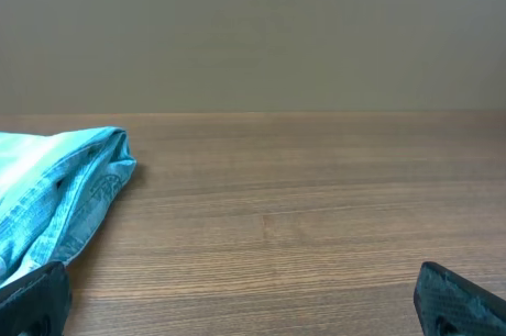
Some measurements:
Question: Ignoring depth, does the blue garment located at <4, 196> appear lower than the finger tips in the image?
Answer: No.

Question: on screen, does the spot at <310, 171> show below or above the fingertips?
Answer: The spot at <310, 171> appears above the fingertips in the photo.

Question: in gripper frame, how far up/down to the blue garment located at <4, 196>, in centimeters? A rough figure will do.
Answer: Shift 10 cm down.

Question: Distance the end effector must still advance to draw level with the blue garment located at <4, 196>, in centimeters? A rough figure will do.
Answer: 20 cm more.

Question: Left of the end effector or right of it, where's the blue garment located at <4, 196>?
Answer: I'd say left.

